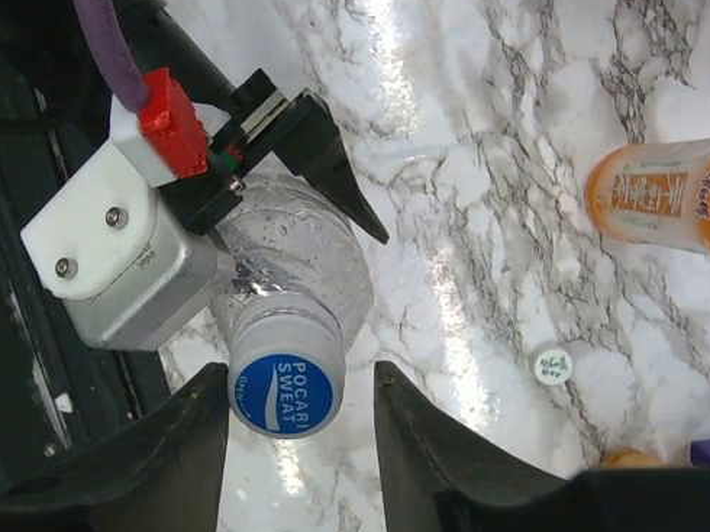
Input: A pointer held at the blue cap at (286, 389) should indicate the orange bottle at (684, 197). Which way in the image does it aim horizontally, left or right?
Output: right
Input: Told to pick the object farther left in the photo, which should the robot choose: the orange bottle at (684, 197) or the blue cap at (286, 389)?
Output: the blue cap
Input: Would it be accurate to say the blue cap at (286, 389) is farther from the camera than the orange bottle at (684, 197)?
Output: no
